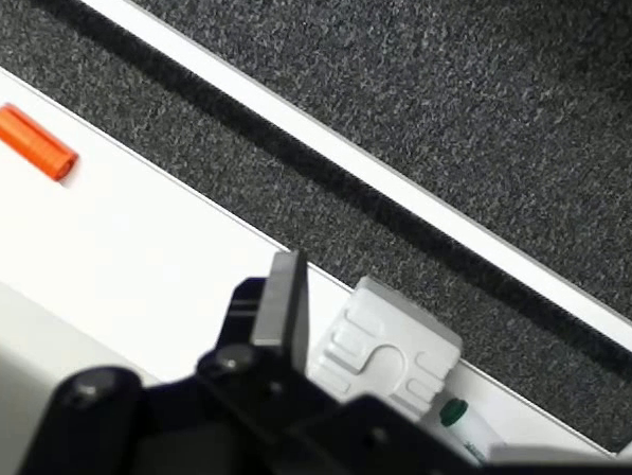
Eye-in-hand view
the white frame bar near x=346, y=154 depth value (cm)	91
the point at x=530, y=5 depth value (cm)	91
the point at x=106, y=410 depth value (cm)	11
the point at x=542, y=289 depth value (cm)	92
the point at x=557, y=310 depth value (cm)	100
